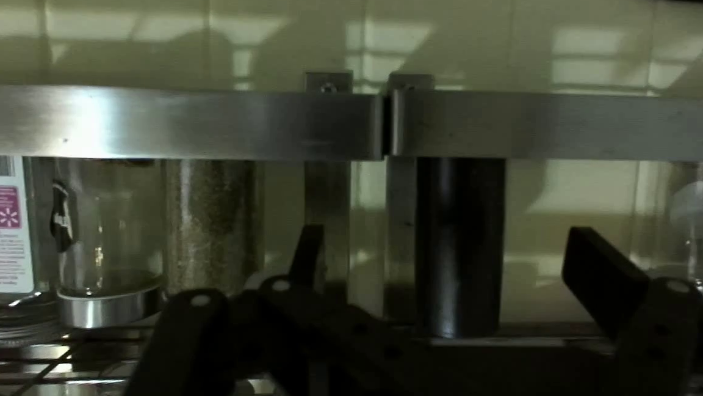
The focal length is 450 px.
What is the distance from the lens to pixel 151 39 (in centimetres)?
23.8

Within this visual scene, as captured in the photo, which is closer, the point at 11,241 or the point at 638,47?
the point at 11,241

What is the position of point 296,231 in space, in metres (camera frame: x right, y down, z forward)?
(-0.031, 0.019, 0.259)

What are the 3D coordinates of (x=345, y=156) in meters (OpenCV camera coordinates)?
(-0.002, -0.016, 0.168)

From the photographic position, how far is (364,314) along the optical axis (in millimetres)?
95

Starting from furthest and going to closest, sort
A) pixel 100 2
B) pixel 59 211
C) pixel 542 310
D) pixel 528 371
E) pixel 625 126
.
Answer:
pixel 542 310 → pixel 100 2 → pixel 59 211 → pixel 625 126 → pixel 528 371

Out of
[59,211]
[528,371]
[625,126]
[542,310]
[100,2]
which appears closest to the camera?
[528,371]

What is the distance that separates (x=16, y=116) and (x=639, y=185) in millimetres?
324

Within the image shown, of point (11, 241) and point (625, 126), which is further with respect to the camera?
point (11, 241)

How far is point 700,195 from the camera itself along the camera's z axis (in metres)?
0.25

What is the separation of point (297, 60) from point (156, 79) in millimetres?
76

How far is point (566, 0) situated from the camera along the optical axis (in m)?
0.25

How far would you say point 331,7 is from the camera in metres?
0.24

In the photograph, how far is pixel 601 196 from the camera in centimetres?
27.9

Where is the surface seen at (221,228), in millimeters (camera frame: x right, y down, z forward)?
(-55, 13, 189)

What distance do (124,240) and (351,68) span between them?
0.14 metres

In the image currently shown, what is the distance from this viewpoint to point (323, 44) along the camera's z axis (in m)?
0.24

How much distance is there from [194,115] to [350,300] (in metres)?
0.15

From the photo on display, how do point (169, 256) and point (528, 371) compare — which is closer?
point (528, 371)

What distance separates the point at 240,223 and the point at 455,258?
0.09 metres

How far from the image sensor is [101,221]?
0.671ft

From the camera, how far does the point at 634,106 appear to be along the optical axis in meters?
0.17

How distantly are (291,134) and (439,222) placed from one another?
0.247ft
